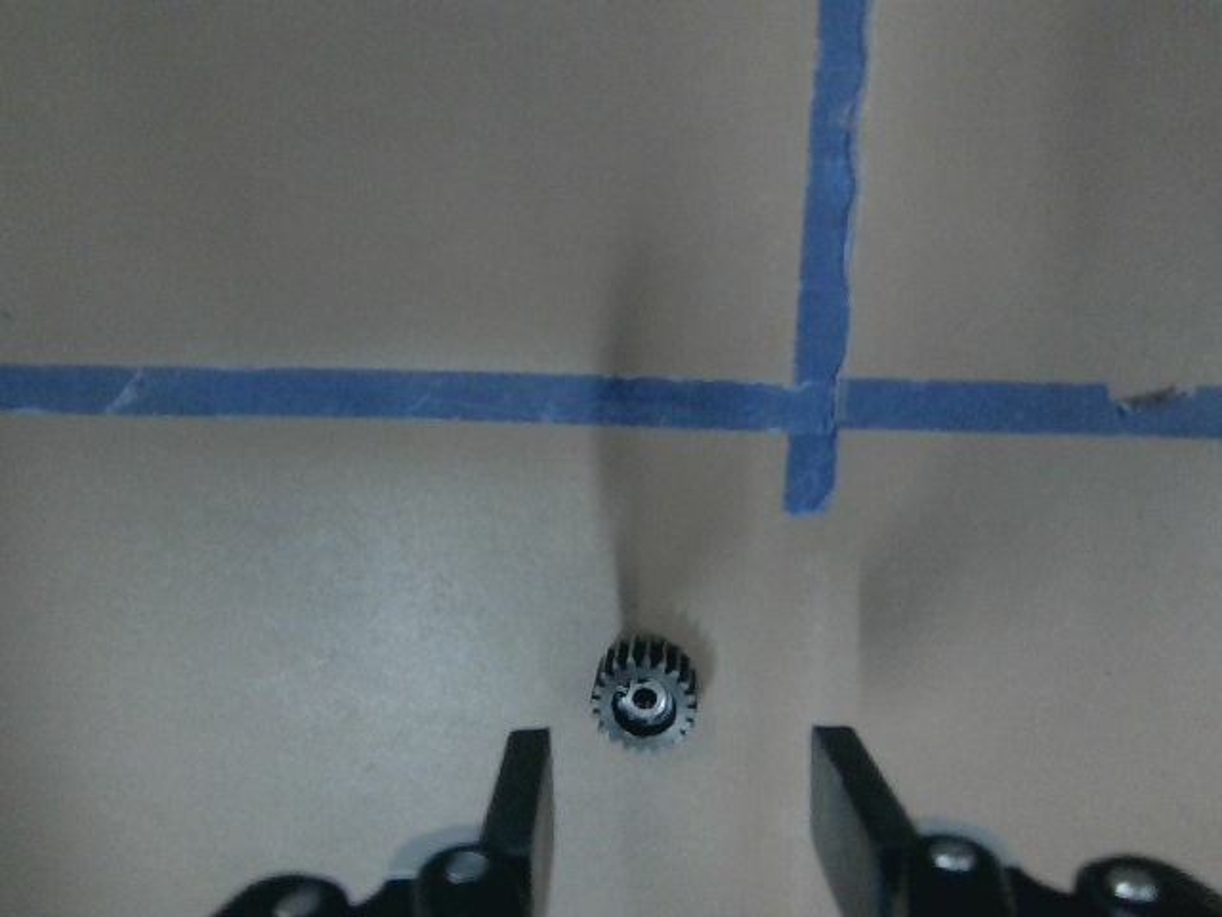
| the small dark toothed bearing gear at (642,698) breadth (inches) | 0.8 |
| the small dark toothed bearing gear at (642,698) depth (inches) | 7.3 |
